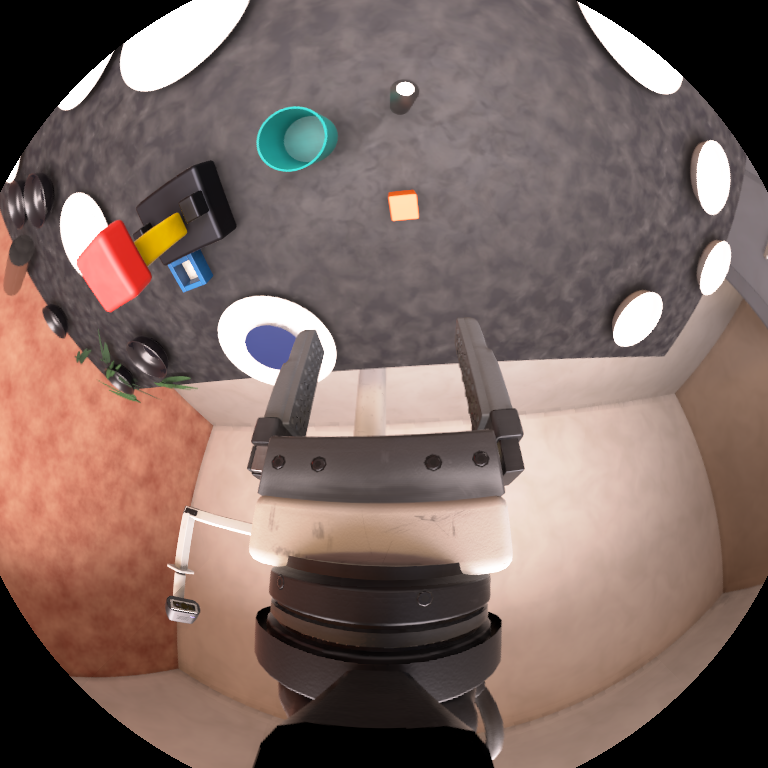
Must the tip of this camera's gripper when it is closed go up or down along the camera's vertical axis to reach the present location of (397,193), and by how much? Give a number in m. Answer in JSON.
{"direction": "up", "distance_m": 0.245}

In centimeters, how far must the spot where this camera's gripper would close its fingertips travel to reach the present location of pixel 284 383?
5.6

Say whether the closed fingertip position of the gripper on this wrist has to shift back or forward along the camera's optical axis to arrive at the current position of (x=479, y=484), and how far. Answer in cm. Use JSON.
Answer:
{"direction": "back", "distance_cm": 6.9}

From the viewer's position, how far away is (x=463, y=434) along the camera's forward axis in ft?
0.226

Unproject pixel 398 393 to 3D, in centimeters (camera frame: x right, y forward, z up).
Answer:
(11.7, 208.9, -7.7)

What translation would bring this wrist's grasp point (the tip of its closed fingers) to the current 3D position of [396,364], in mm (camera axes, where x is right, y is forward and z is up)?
(29, 500, 23)

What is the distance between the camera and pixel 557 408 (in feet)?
7.491

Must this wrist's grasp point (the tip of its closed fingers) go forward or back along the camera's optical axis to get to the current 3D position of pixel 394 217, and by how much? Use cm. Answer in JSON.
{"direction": "forward", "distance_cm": 18.7}

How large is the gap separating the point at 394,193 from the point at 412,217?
0.150 ft

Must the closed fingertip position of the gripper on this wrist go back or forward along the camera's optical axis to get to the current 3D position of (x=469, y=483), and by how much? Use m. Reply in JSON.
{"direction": "back", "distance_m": 0.068}

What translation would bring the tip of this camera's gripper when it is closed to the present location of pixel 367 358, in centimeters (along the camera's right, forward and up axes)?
(-4.1, 48.4, 3.6)

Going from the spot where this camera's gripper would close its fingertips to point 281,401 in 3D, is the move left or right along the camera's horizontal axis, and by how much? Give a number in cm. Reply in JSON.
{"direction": "left", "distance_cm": 4.2}

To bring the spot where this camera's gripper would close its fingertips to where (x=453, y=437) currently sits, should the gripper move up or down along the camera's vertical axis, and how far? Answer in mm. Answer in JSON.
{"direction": "down", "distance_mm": 40}

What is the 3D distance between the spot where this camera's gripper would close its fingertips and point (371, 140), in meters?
0.337

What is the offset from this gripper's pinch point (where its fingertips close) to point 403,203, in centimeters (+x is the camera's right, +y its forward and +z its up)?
(2.6, 16.9, 22.5)

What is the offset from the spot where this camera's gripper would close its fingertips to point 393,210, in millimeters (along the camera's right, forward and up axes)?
(12, 178, 218)

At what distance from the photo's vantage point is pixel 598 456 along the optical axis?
1.924m

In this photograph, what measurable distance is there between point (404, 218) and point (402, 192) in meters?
0.042

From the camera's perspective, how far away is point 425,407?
225.3 centimetres

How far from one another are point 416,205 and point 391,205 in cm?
3.5
